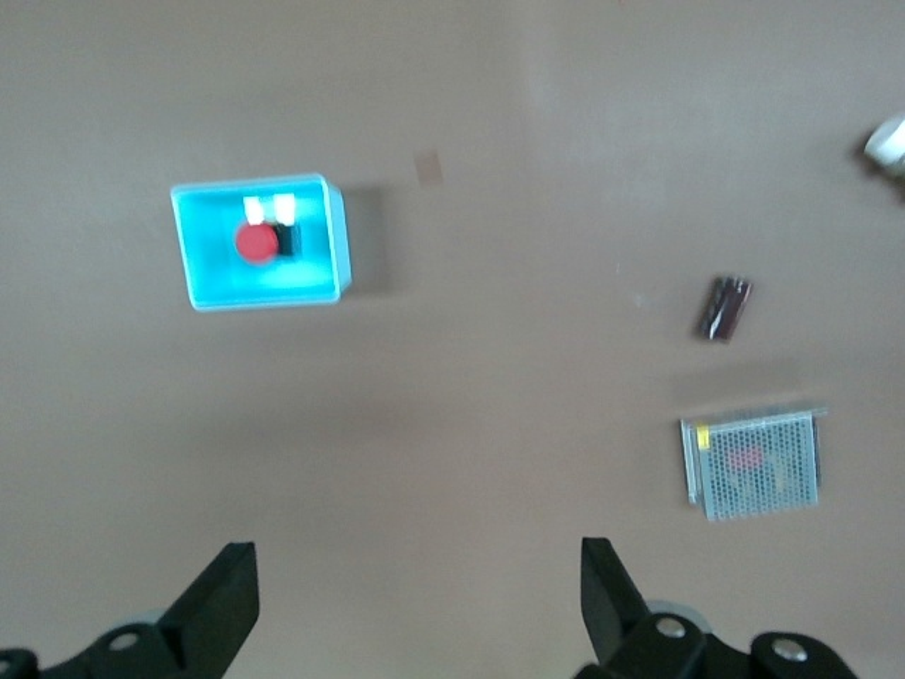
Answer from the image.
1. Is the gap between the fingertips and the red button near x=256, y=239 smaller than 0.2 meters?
nope
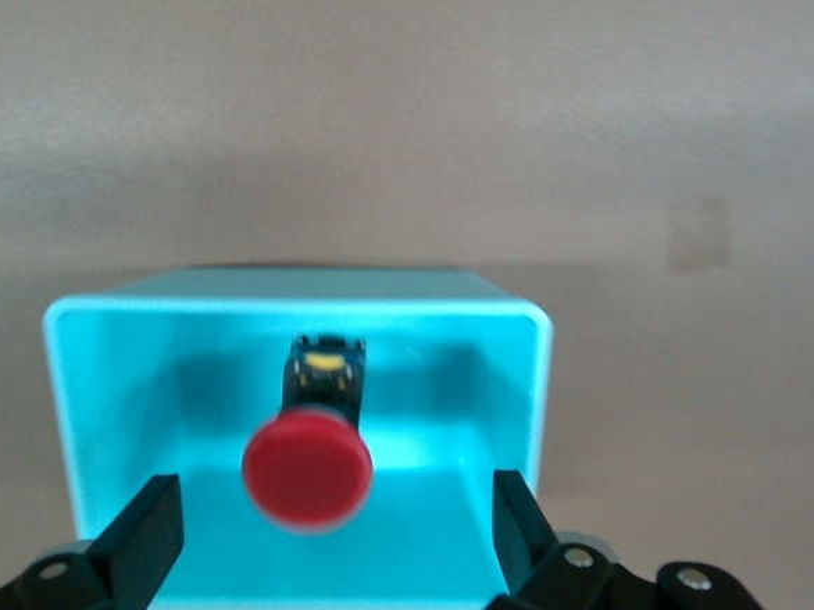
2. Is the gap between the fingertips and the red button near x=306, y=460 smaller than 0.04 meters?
yep
